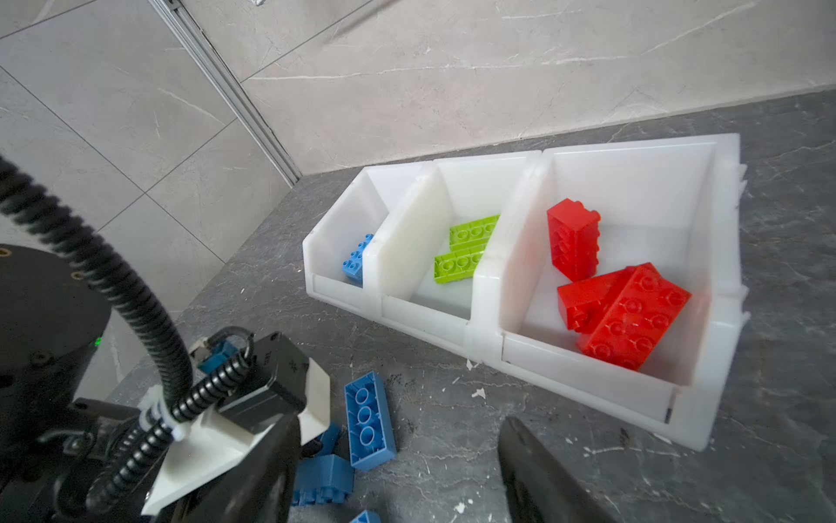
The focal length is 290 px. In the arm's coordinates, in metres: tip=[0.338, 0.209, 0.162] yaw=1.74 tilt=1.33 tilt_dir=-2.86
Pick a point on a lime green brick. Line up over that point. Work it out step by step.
Lime green brick: pixel (468, 235)
Spot straight below the gripper: (493, 515)
Error right in the image: about 0.033 m (as if seen from straight overhead; perspective puts the point's pixel left of the landing spot)
Error up in the image: about 0.229 m
Image right, in the arm's axes = (cos(yaw), sin(yaw)) = (cos(1.74), sin(1.74)) = (-0.168, 0.986)
Image up, in the arm's axes = (-sin(yaw), cos(yaw)) = (-0.986, -0.168)
Move = error right * image right + error up * image up = 0.033 * (-0.168, 0.986) + 0.229 * (-0.986, -0.168) = (-0.231, -0.006) m
Target = tip + move = (0.338, 0.209) + (-0.231, -0.006) = (0.107, 0.203) m
Length of the move = sqrt((-0.231)^2 + (-0.006)^2) = 0.231 m
Lined up before the move (within 0.02 m)? 0.231 >= 0.02, so no
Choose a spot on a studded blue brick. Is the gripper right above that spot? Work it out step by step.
Studded blue brick: pixel (352, 266)
Spot straight below the gripper: (493, 515)
Error right in the image: about -0.117 m
Error up in the image: about 0.241 m
Image right, in the arm's axes = (cos(yaw), sin(yaw)) = (cos(1.74), sin(1.74)) = (-0.168, 0.986)
Image up, in the arm's axes = (-sin(yaw), cos(yaw)) = (-0.986, -0.168)
Move = error right * image right + error up * image up = -0.117 * (-0.168, 0.986) + 0.241 * (-0.986, -0.168) = (-0.218, -0.156) m
Target = tip + move = (0.338, 0.209) + (-0.218, -0.156) = (0.120, 0.053) m
Length of the move = sqrt((-0.218)^2 + (-0.156)^2) = 0.268 m
Lined up (within 0.02 m)? 0.268 >= 0.02, so no
